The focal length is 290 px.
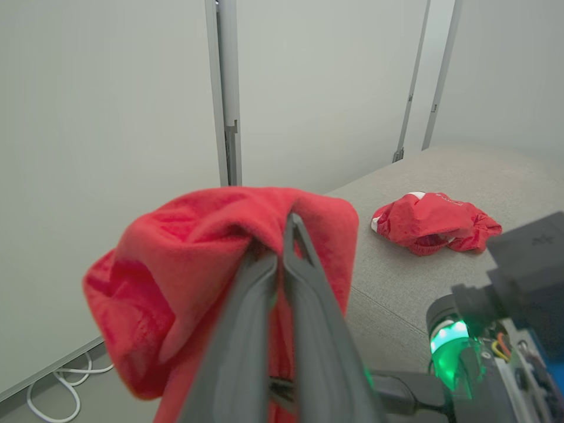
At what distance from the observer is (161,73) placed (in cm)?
55.4

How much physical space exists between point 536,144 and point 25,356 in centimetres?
169.7

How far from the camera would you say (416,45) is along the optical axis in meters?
1.26

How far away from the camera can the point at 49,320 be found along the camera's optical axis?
22.13 inches

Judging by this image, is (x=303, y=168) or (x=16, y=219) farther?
(x=303, y=168)

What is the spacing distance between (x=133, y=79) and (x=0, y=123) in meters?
0.21

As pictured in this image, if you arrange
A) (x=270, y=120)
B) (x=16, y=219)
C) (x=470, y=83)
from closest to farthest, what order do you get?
(x=16, y=219) → (x=270, y=120) → (x=470, y=83)

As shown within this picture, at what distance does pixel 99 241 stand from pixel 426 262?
0.61 meters

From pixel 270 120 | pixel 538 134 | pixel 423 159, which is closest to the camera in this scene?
pixel 270 120

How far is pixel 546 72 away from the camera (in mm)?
983

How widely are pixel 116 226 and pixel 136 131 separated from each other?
20.1 cm

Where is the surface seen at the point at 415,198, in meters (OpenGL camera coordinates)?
(0.210, 0.021, -0.445)

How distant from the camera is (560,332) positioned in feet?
0.25

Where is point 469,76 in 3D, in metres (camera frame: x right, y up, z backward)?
(0.830, 0.599, -1.213)

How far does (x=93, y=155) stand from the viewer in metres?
0.52

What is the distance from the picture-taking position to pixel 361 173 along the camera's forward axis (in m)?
1.32

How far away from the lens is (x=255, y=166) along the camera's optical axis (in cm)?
82.7

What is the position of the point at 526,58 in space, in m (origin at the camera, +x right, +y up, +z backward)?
(0.932, 0.584, -1.018)

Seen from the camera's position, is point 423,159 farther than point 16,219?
Yes

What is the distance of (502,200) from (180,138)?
729mm

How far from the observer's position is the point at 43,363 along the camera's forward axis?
0.58 metres

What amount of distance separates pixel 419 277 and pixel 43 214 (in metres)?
0.63

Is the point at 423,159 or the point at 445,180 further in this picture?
the point at 423,159
